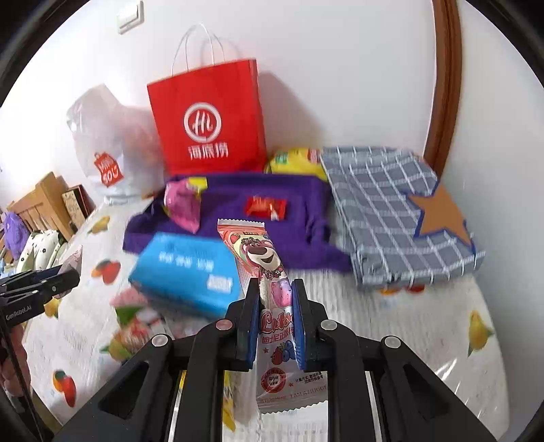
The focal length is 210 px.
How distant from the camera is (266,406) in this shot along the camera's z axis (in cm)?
7.4

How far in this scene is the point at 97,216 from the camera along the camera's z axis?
16.27 inches

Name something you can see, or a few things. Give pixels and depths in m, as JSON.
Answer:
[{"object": "long bear-print candy stick", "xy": [269, 272], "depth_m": 0.115}]

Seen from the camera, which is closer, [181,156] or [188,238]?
[188,238]

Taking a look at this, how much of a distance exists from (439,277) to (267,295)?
26.9 cm

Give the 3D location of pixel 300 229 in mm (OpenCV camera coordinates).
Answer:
(37, -3, 328)

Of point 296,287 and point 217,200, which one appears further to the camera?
point 217,200

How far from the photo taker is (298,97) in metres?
0.413

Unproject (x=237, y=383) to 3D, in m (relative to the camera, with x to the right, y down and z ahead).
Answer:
(-0.040, 0.157, 0.172)

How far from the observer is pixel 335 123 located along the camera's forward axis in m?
0.450

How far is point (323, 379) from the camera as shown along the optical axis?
8.0 cm

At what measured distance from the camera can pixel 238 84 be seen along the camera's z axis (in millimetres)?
300

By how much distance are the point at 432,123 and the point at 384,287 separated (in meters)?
0.487

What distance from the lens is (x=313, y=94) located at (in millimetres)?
406

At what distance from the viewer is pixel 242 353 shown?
0.064 m

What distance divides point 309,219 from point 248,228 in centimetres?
17.9

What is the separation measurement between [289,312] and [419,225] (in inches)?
12.46

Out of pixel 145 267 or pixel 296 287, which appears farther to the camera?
pixel 145 267
